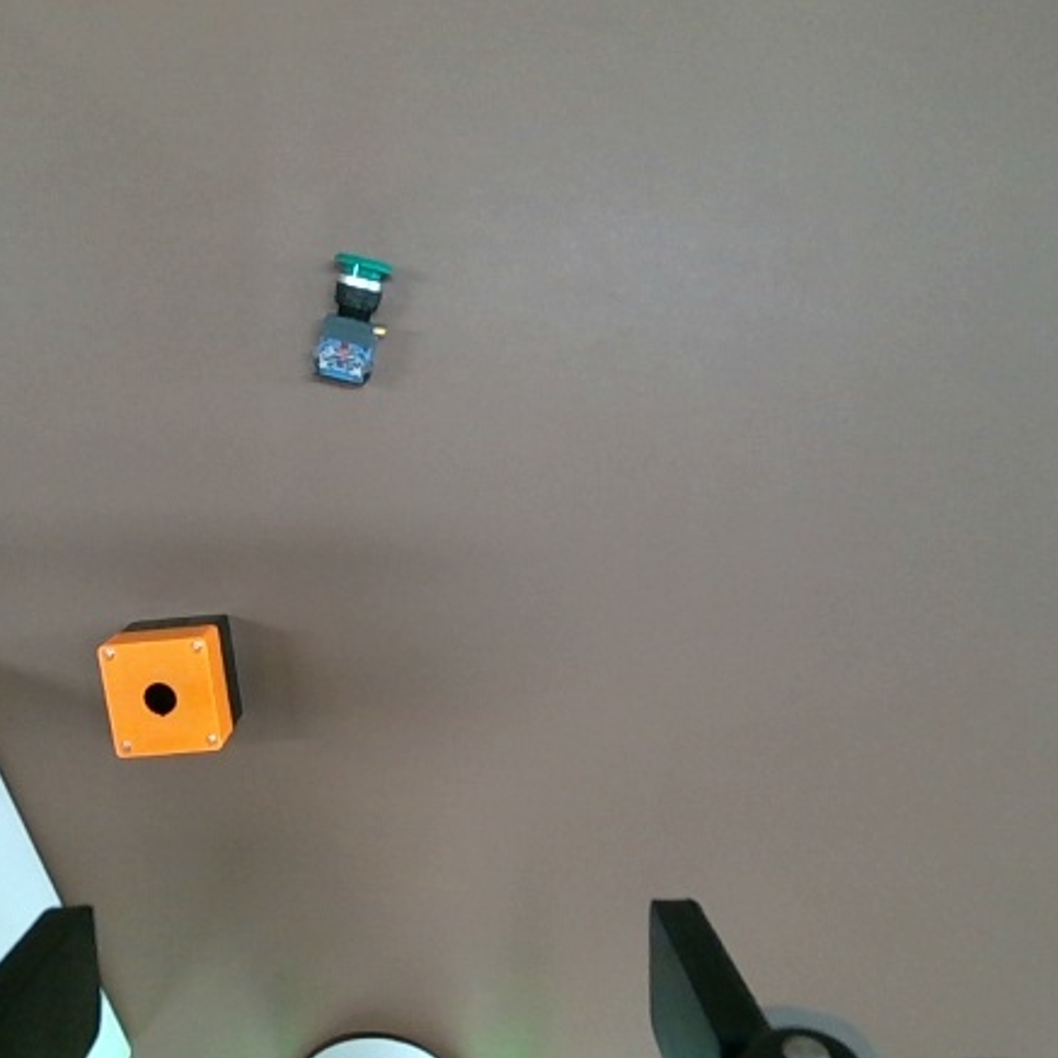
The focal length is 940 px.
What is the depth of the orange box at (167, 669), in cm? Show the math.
Physical size ≈ 8.6 cm
Edges: (160, 621), (180, 750)
Size in pixels = sqrt((180 - 160)^2 + (750 - 621)^2) = 131 px
Distance from the camera = focal length * physical size / size in pixels = 940 * 8.6 / 131 = 61.7 cm
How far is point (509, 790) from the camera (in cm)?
68.2
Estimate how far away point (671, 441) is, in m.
0.625
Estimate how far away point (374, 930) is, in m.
0.710
